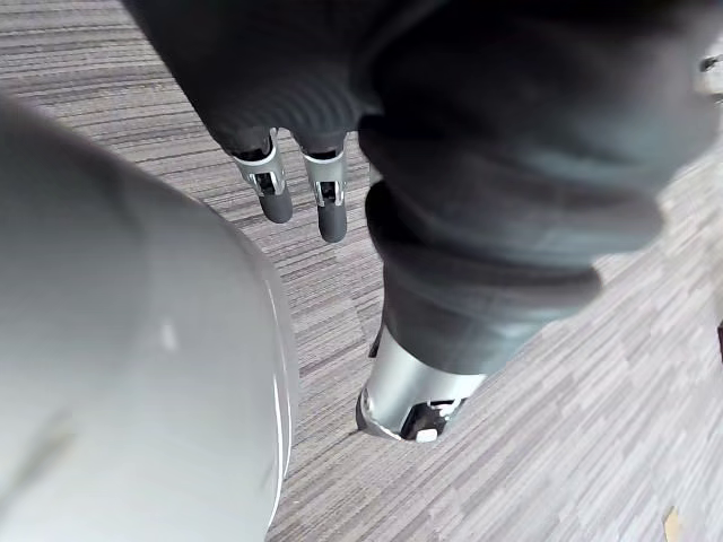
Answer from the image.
(1) Does the spot at (x=447, y=62) appear deeper in the image than the spot at (x=107, y=364)?
Solution: no
(2) Could you estimate how far the spot at (x=444, y=194) is from the camera? Answer in a sentence.
Solution: The spot at (x=444, y=194) sits 5.9 centimetres from the camera.
(3) Please report the distance between the lens and the spot at (x=328, y=460). Answer in a sentence.
Solution: Measured from the camera, the spot at (x=328, y=460) is 63.7 centimetres away.
(4) Tell me which of the spot at (x=194, y=306) and the spot at (x=408, y=506) is more distant from the lens. Answer in a sentence.
Solution: From the camera's viewpoint, the farther of the spot at (x=194, y=306) and the spot at (x=408, y=506) is the spot at (x=408, y=506).
